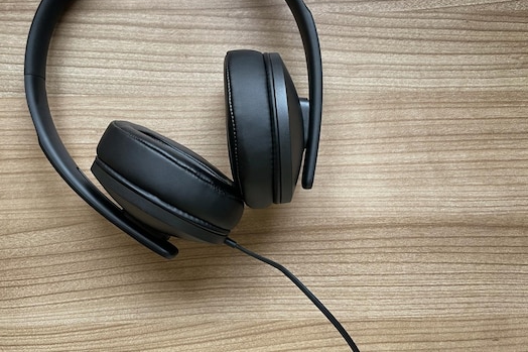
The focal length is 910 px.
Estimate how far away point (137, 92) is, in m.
0.61
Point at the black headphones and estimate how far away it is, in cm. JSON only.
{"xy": [163, 162], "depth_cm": 50.4}
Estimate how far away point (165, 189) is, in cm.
50.4
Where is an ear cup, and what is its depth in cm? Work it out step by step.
Pixel: (262, 127)
Opposite edges: (252, 50), (272, 202)
Apparent size = √((272 - 252)² + (202 - 50)²) = 153 px
Actual size ≈ 8.5 cm
Depth = focal length × actual size / apparent size = 910 × 8.5 / 153 = 50.6 cm
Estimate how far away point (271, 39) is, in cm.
60.7
